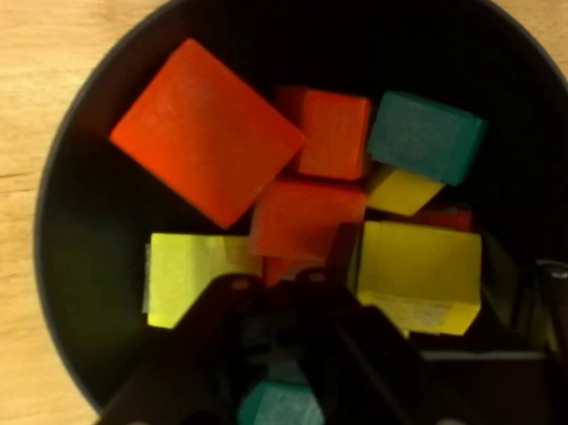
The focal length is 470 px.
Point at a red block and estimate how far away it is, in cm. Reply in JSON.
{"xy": [329, 115], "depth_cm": 15.5}
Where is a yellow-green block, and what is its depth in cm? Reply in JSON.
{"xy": [421, 261], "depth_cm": 15.6}
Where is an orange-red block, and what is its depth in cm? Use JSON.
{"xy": [201, 131], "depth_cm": 14.2}
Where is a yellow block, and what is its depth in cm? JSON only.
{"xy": [401, 190], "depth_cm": 16.7}
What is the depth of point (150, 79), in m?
0.140
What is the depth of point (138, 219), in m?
0.171
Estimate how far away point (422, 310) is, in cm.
15.4
